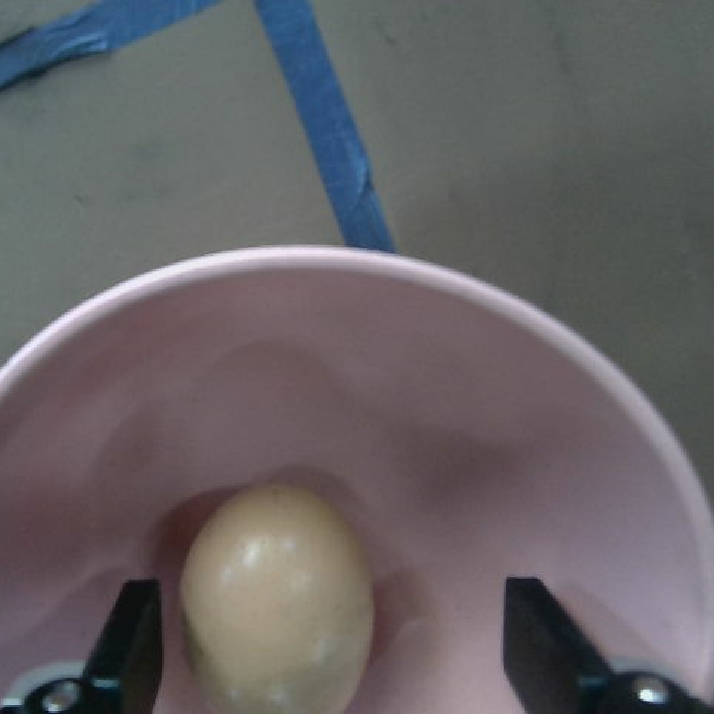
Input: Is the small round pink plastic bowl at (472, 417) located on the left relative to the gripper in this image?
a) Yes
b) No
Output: b
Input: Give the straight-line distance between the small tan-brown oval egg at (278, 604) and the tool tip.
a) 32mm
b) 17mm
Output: a
